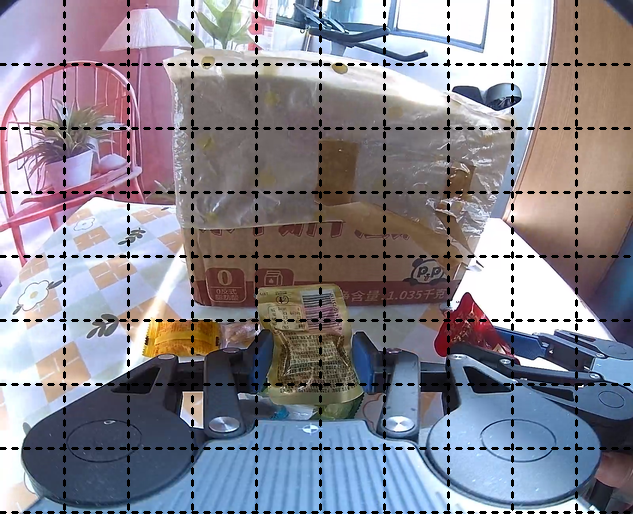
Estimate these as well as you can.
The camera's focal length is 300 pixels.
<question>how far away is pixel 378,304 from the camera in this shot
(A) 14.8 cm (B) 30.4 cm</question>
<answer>B</answer>
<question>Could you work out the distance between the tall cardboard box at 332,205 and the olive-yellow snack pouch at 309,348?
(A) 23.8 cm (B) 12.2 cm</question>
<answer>B</answer>
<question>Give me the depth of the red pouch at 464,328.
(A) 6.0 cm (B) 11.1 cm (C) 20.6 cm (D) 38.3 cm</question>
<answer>C</answer>
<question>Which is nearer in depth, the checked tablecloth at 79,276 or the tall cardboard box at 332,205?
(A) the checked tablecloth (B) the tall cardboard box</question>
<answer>B</answer>
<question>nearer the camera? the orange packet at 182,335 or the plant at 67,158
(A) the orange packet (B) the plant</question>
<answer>A</answer>
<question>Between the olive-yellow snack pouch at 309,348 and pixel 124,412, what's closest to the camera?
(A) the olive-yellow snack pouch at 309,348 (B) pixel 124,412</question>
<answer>B</answer>
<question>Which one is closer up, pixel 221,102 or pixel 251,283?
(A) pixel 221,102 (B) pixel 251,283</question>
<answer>A</answer>
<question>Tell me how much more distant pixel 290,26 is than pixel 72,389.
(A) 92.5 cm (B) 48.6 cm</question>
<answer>A</answer>
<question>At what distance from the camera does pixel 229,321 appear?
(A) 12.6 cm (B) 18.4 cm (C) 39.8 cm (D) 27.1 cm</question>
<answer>D</answer>
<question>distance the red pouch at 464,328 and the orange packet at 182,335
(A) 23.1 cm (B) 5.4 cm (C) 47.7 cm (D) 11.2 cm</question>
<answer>A</answer>
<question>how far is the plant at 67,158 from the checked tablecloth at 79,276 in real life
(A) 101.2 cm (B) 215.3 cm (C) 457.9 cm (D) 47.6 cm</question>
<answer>D</answer>
